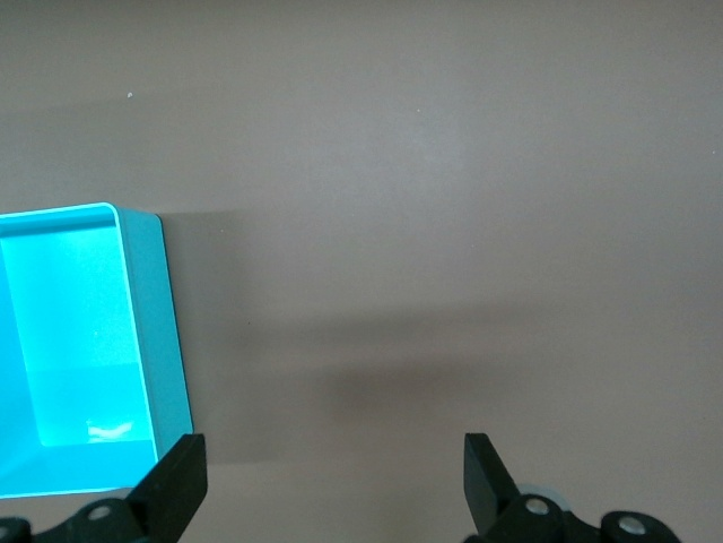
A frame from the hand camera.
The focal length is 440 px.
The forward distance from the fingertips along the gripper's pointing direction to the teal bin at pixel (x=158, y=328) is 34.6 centimetres.
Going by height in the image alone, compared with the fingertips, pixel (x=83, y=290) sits higher.
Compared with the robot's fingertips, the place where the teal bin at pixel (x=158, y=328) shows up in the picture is higher.
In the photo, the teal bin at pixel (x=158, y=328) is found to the left of the gripper.
